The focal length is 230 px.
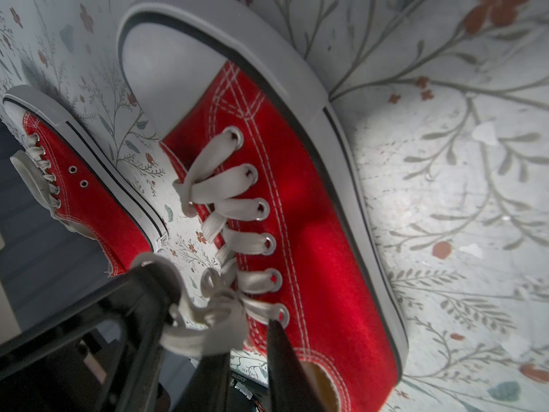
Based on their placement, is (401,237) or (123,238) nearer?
(401,237)

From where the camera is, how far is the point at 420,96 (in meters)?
0.097

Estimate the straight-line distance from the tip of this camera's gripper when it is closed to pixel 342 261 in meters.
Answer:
0.052

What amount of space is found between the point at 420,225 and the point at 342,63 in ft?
0.269

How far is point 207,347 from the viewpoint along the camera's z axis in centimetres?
7.6

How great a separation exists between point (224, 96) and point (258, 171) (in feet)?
0.104

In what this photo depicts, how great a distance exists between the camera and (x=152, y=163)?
8.75 inches

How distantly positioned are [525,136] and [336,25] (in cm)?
7.8

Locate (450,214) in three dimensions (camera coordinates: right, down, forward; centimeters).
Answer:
(7.9, 0.3, 11.4)

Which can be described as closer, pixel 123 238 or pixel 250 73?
pixel 250 73

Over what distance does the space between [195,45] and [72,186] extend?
0.246 metres

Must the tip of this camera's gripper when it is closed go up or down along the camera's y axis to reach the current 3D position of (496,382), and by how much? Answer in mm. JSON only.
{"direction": "down", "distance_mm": 47}

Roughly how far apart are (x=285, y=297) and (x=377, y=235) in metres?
0.064

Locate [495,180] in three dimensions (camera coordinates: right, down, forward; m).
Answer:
(0.086, -0.009, 0.100)

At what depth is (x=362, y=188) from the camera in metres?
0.128

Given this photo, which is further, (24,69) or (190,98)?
(24,69)

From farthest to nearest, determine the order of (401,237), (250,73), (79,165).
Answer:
(79,165) → (401,237) → (250,73)

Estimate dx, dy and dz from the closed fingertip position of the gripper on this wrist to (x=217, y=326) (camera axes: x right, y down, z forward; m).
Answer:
(-0.012, -0.008, -0.012)

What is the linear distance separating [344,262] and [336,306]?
0.021 meters

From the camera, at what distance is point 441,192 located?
111mm

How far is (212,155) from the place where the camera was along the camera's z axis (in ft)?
0.328

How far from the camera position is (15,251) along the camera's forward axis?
454 millimetres

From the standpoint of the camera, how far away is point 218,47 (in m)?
0.085

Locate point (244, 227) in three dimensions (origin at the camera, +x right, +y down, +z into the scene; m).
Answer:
(-0.015, 0.009, 0.109)

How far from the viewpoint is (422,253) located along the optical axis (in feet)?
0.431

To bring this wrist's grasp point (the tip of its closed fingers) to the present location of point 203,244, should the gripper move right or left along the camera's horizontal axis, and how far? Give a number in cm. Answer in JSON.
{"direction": "left", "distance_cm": 7.0}

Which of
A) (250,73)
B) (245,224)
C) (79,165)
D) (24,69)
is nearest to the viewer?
(250,73)
